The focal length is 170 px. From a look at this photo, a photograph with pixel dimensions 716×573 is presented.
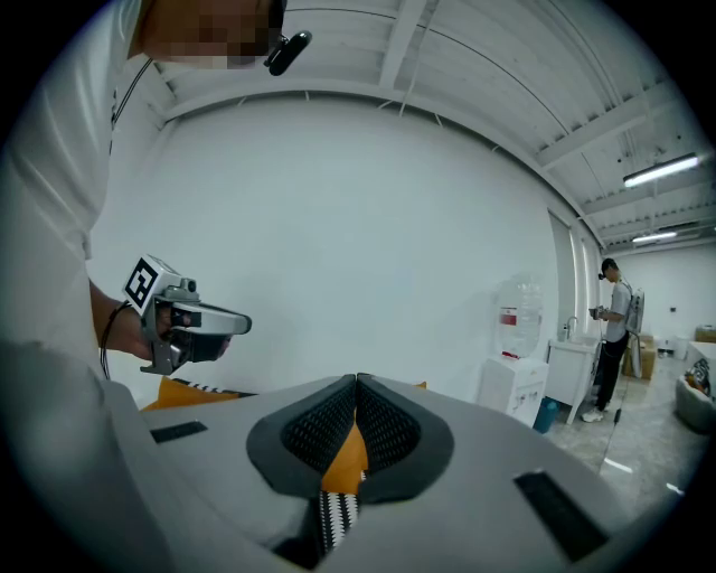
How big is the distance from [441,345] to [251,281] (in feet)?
3.72

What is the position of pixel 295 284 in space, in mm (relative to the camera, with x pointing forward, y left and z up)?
(832, 318, 7)

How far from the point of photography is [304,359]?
809 mm

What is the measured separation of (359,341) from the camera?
861mm

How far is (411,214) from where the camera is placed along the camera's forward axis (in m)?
0.95

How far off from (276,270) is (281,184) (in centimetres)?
52.4

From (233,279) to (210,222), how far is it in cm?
40.0

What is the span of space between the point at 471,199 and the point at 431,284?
2.501ft

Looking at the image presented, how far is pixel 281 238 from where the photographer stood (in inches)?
33.06

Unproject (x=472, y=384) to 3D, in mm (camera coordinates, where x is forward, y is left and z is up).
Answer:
(941, -792, -680)

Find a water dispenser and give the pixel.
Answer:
(517, 325)

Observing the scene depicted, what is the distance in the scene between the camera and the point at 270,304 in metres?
0.80

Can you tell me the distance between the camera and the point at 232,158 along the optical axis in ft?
2.68

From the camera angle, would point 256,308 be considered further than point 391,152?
No

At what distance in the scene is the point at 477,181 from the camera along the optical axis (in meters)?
1.06

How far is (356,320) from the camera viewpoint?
0.87 m
